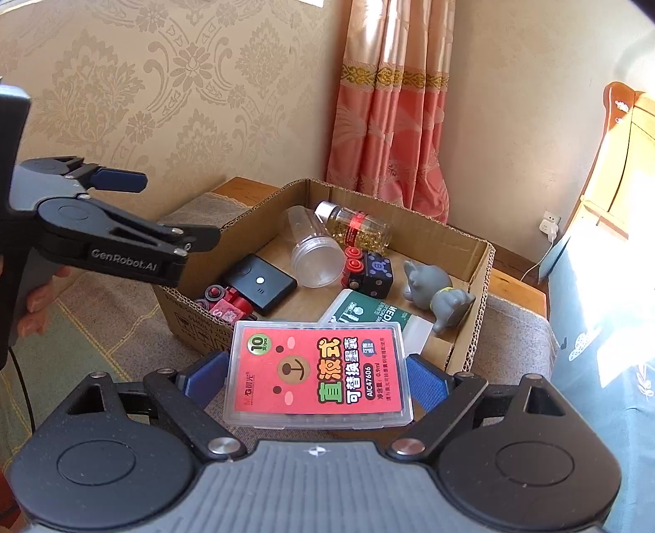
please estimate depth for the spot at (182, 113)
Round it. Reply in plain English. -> I'd say 40 cm.
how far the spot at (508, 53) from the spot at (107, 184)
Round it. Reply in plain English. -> ~137 cm
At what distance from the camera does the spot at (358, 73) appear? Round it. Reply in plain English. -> That's 70 cm.
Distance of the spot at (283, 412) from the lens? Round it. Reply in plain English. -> 12 cm, roughly.
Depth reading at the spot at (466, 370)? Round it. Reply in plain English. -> The spot at (466, 370) sits about 19 cm away.
